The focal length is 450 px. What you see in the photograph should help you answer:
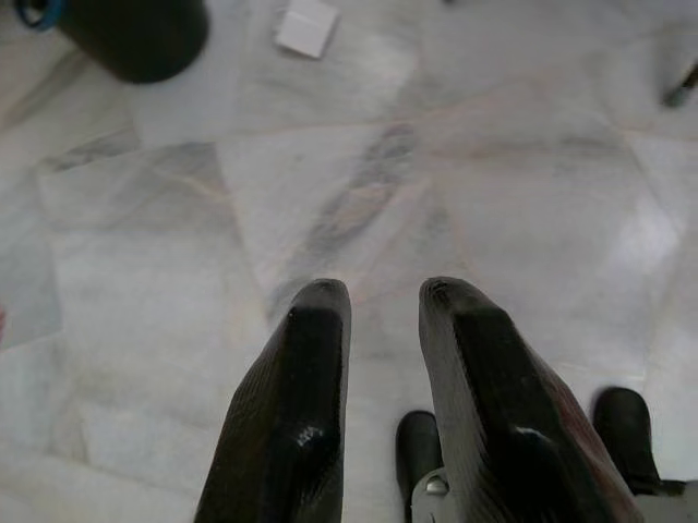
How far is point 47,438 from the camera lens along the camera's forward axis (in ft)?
2.262

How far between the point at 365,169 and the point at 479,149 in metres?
0.187

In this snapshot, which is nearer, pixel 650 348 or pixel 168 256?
pixel 650 348

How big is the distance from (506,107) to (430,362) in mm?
755

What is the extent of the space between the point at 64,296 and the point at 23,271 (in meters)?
0.108

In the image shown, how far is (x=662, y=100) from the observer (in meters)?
0.727

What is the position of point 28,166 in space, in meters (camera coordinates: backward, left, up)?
(-0.833, 0.620, 0.184)

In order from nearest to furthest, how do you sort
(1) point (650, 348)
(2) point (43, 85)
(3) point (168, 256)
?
(1) point (650, 348) → (3) point (168, 256) → (2) point (43, 85)

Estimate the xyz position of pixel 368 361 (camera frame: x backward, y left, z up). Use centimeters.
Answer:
(-65.6, -2.0, -14.6)

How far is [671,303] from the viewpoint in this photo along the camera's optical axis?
0.635m

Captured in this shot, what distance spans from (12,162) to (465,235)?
0.853m

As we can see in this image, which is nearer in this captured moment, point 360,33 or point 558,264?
point 558,264

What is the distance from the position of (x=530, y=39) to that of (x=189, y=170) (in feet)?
2.175

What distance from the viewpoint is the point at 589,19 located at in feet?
2.676

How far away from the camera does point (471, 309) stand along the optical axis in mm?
75

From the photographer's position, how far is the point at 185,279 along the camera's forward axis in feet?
2.348

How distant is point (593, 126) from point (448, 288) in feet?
2.535

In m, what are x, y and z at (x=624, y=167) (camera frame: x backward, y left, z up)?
(-0.691, -0.424, 0.150)

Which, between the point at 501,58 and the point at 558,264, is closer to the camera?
the point at 558,264

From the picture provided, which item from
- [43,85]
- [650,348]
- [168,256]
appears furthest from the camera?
[43,85]

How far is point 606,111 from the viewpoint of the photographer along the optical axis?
28.86 inches

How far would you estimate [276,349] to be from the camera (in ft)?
0.225

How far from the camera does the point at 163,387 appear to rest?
0.683m
